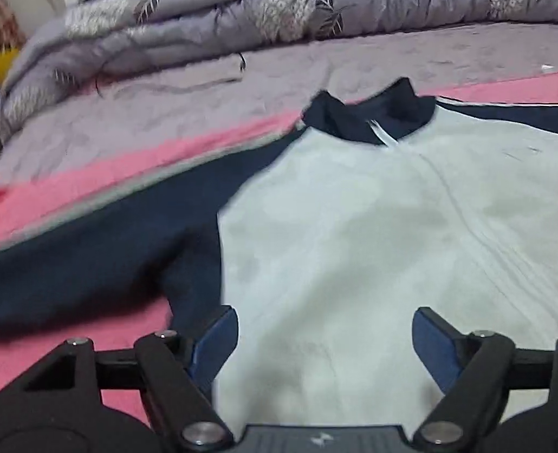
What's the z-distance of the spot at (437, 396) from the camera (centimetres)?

~17.4 centimetres

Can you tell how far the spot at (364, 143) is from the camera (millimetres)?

~424 millimetres

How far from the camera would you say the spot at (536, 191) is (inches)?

~11.7 inches

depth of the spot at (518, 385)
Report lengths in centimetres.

~8.2 centimetres

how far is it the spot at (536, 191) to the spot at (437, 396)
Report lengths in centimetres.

~22.2 centimetres

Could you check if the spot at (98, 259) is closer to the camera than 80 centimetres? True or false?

True

